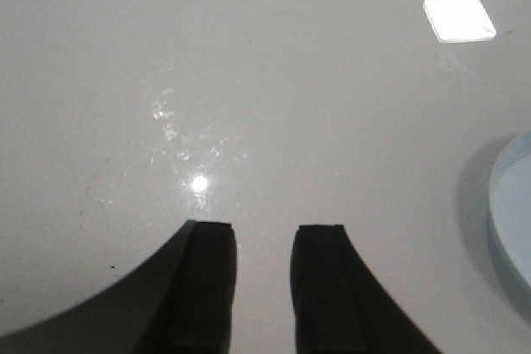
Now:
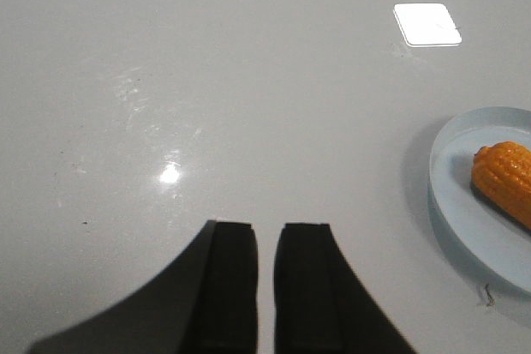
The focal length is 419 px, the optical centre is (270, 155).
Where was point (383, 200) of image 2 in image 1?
[436, 235]
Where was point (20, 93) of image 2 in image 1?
[46, 125]
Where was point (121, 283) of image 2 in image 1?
hidden
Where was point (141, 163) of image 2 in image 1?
[170, 198]
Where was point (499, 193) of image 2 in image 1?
out of view
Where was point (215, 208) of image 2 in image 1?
[250, 248]
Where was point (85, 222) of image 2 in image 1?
[112, 266]
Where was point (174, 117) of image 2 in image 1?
[203, 146]
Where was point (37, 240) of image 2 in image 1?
[63, 287]
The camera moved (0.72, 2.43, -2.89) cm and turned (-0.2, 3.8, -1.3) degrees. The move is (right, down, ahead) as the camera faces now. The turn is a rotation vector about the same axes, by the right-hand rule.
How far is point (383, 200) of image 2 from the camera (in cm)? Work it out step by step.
Match in image 1: (436, 235)
Lens distortion: small
With the camera's turn undone = (436, 235) rotated by (0.2, -3.8, 1.3) degrees = (403, 235)
Parallax in y = 235 - 200 = 35 px
Pixels from centre = 235 - 155 = 80 px
Depth = (focal length * move down - pixels from centre * move ahead) / parallax = (419 * 2.43 - 80 * (-2.89)) / 35 = (1018.17 - (-231.2)) / 35 = 1249.37 / 35 = 35.7 cm
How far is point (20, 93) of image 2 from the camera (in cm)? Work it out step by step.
Match in image 1: (46, 125)
Lens distortion: small
With the camera's turn undone = (46, 125) rotated by (0.2, -3.8, 1.3) degrees = (10, 117)
Parallax in y = 117 - 93 = 24 px
Pixels from centre = 117 - 155 = -38 px
Depth = (focal length * move down - pixels from centre * move ahead) / parallax = (419 * 2.43 - (-38) * (-2.89)) / 24 = (1018.17 - 109.82) / 24 = 908.35 / 24 = 37.8 cm
